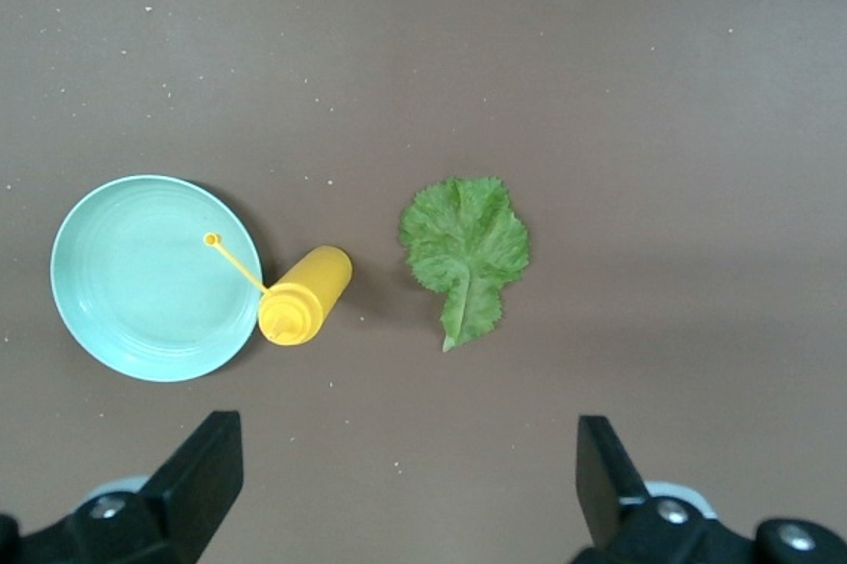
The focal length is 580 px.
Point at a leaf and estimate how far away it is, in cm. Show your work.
Position in the image: (464, 236)
Endpoints: (441, 183), (497, 320)
Size in the image = √((497 - 441)² + (320 - 183)²) = 148 px
Real size ≈ 14.3 cm
Distance = focal length × real size / size in the image = 580 × 14.3 / 148 = 56.0 cm
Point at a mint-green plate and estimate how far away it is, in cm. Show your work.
Position in the image: (147, 298)
Endpoints: (155, 176), (155, 381)
Size in the image = 381 - 176 = 205 px
Real size ≈ 19.7 cm
Distance = focal length × real size / size in the image = 580 × 19.7 / 205 = 55.7 cm
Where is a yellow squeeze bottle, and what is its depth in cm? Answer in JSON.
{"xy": [295, 307], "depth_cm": 40.4}
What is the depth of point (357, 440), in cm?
58.2
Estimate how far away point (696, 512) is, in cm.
10.4
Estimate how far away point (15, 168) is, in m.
0.541
